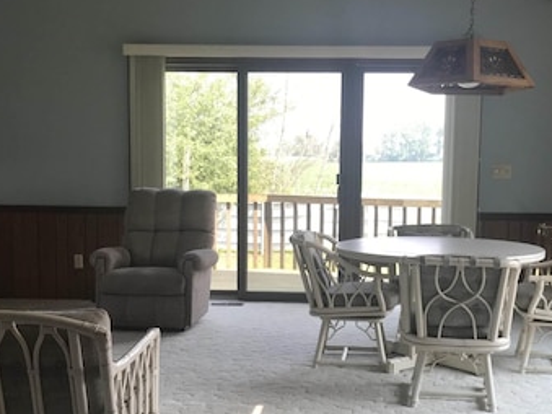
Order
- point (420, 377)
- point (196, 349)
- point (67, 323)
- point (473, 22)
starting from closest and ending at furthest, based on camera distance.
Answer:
point (67, 323), point (420, 377), point (196, 349), point (473, 22)

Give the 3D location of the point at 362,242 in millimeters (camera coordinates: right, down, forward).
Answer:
(486, 197, 4658)

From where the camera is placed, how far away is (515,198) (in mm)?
6514

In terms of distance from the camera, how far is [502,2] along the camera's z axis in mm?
6442

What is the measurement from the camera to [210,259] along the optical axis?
5.70 metres

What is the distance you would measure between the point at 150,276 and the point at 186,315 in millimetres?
350

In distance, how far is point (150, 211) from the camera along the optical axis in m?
6.04

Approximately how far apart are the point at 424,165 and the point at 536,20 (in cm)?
140

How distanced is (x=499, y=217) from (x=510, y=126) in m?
0.72

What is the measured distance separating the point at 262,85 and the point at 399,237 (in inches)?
88.0

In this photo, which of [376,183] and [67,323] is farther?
[376,183]

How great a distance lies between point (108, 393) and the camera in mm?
2453

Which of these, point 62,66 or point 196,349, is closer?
point 196,349

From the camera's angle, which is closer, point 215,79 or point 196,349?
point 196,349

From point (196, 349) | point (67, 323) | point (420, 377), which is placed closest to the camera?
point (67, 323)

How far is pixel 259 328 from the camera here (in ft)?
18.8

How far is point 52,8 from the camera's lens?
267 inches

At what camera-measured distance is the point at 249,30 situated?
663 cm

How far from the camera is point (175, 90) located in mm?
6834

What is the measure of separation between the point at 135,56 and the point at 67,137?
0.87m

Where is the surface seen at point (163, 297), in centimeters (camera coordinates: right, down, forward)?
(-74, 60, 549)

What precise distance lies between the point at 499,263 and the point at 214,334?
2.44m

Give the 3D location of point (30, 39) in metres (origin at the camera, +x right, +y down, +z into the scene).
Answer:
(-1.96, -1.33, 6.82)
